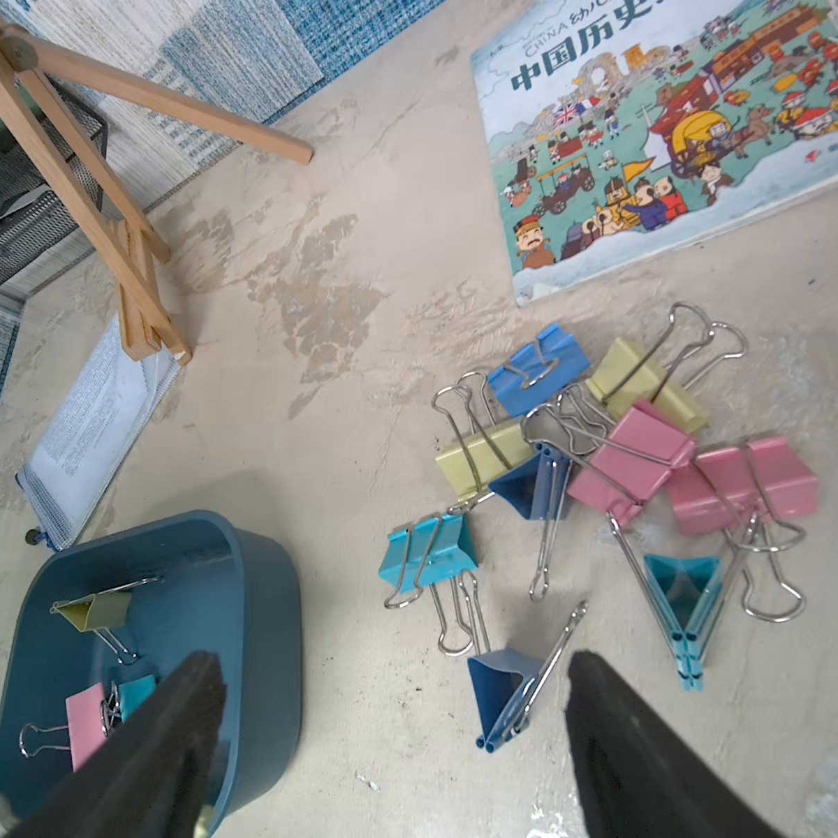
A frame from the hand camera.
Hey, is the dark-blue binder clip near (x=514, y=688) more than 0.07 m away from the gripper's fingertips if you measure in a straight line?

yep

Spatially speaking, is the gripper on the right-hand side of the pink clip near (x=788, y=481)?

nope

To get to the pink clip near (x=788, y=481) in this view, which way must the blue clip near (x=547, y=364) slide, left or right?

right

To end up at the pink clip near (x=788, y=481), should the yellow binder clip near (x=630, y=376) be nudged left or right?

right

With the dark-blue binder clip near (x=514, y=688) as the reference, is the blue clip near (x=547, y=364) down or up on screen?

up

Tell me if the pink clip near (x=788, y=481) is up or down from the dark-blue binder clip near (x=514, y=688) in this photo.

up

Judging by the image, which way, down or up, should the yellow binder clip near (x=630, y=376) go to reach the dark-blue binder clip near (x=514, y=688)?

down

